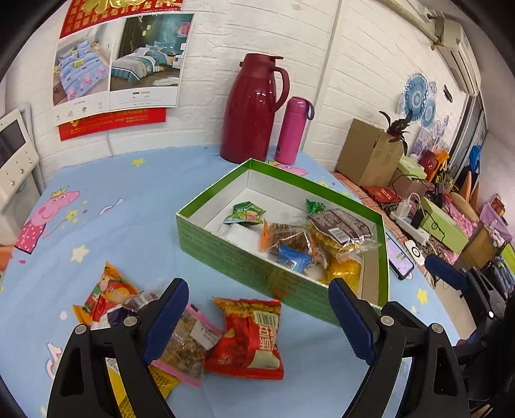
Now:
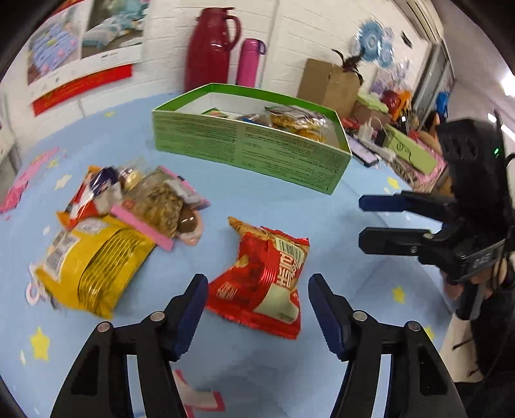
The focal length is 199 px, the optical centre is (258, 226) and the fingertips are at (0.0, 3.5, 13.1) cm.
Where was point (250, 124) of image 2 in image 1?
[286, 270]
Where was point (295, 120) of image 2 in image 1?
[339, 245]
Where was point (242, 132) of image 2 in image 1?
[277, 275]
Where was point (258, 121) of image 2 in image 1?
[297, 242]
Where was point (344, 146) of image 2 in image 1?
[384, 288]
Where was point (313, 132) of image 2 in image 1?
[355, 259]
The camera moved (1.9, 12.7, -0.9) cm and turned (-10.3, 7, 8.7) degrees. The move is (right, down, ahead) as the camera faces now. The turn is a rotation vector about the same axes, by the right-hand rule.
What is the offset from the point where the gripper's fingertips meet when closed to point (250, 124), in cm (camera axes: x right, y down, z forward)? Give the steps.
Same point in image 1: (286, 270)
Lens distortion: too large to triangulate
Depth ≈ 21.3 cm
Right of the camera ≈ -0.9 cm
Down from the camera ≈ -12.0 cm
Offset = (right, down, depth) - fingertips = (-0.9, -12.0, 21.3) - (0.0, 3.5, 13.1) = (-0.9, -15.5, 8.2) cm
Is that point where the fingertips would close? no
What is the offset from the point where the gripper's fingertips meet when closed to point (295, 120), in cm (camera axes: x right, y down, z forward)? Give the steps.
Same point in image 1: (339, 245)
Lens distortion: too large to triangulate
Depth ≈ 26.1 cm
Right of the camera ≈ 5.6 cm
Down from the camera ≈ -15.6 cm
Offset = (right, down, depth) - fingertips = (5.6, -15.6, 26.1) - (0.0, 3.5, 13.1) = (5.6, -19.1, 13.0) cm
Is that point where the fingertips would close? no
